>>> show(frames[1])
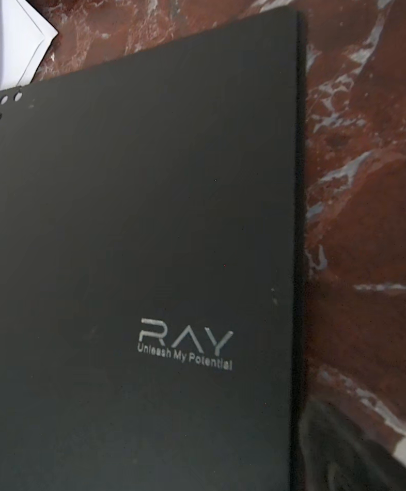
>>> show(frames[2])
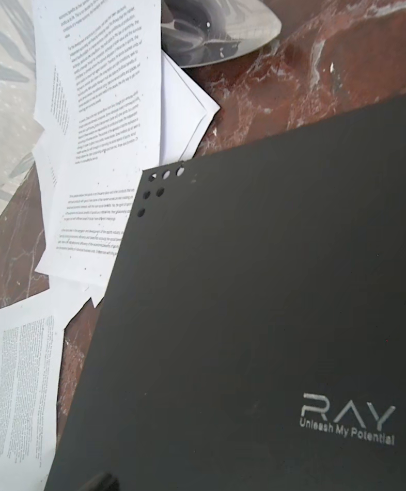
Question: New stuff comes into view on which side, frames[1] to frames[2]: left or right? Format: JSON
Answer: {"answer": "left"}

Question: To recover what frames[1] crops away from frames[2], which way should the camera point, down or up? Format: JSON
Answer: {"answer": "up"}

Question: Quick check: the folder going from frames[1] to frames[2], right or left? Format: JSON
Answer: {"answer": "right"}

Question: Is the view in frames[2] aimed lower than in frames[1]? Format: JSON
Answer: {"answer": "no"}

